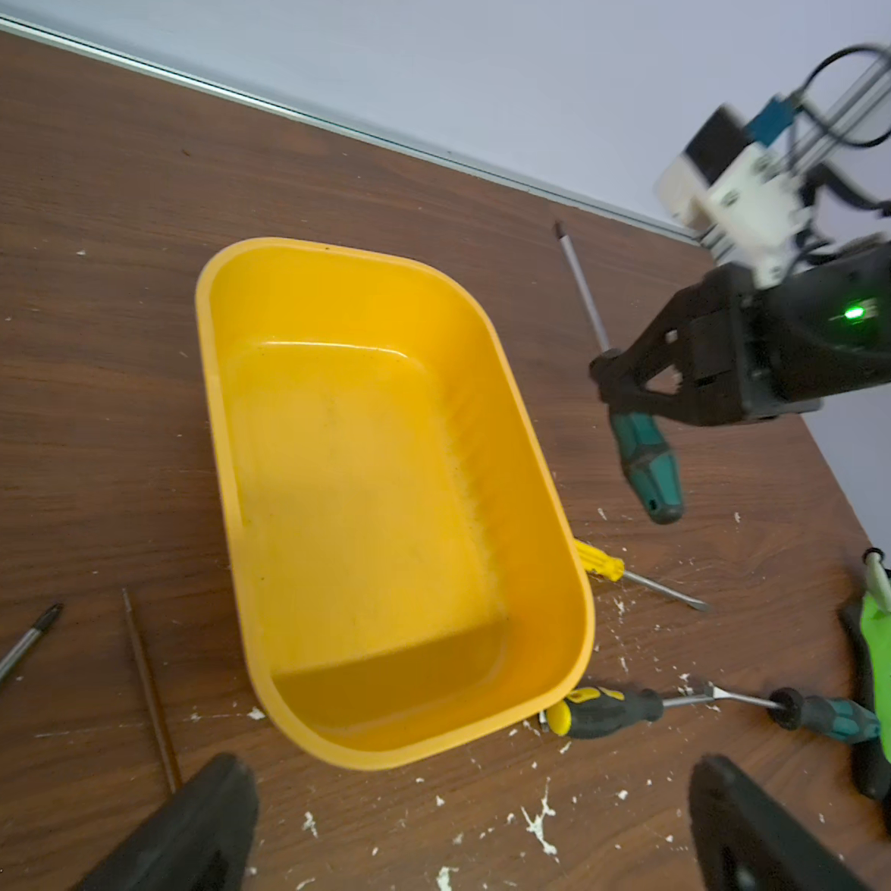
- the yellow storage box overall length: 249 mm
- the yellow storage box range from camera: 283 mm
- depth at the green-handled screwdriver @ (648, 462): 311 mm
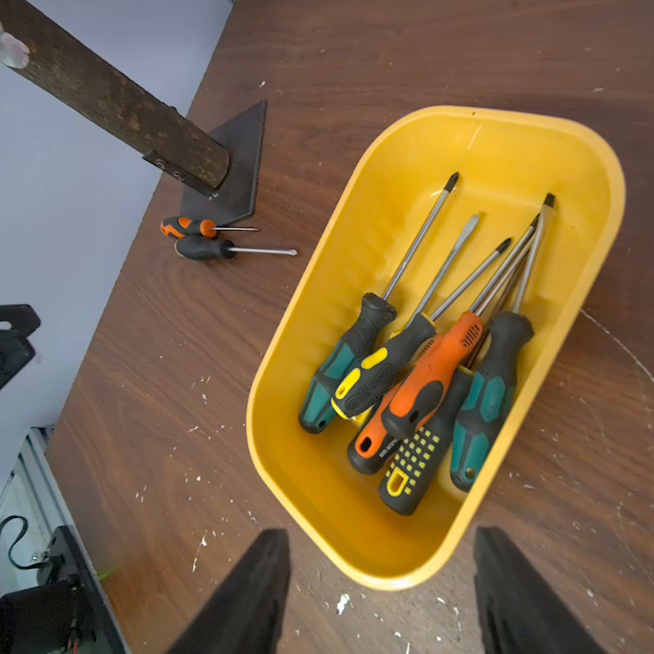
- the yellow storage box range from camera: 230 mm
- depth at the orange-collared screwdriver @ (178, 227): 459 mm
